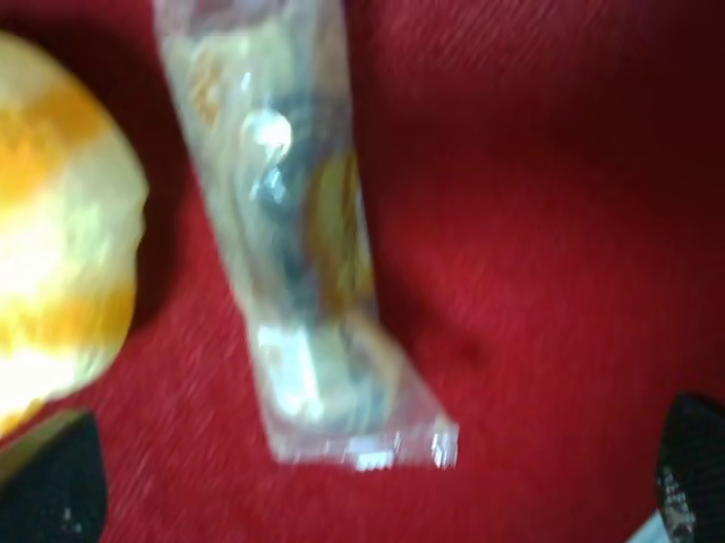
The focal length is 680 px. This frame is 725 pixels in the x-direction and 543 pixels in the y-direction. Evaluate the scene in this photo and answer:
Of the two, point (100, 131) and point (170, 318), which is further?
point (170, 318)

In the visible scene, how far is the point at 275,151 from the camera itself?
0.151 meters

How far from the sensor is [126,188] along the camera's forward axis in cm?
16.2

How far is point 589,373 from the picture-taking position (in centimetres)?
21.3

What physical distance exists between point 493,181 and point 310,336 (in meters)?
0.071

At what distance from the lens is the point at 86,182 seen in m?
0.151

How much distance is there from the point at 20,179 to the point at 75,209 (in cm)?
1.3

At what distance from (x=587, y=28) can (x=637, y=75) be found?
0.064 ft

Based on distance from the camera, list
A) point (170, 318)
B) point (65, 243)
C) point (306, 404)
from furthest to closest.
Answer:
point (170, 318), point (306, 404), point (65, 243)

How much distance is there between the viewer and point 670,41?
0.616ft

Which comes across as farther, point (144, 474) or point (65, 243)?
point (144, 474)

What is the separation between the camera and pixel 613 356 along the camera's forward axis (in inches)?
8.38

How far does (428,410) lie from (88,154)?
102 mm

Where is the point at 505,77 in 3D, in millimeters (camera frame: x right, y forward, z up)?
(37, 186, 53)

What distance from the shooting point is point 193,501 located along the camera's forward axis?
0.685 ft

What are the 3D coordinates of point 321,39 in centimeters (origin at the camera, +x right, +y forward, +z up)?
(-1.0, 14.9, 5.1)

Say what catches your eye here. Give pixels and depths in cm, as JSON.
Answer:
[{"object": "packet", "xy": [56, 259], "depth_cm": 15.1}]

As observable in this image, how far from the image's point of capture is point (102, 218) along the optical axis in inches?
6.18
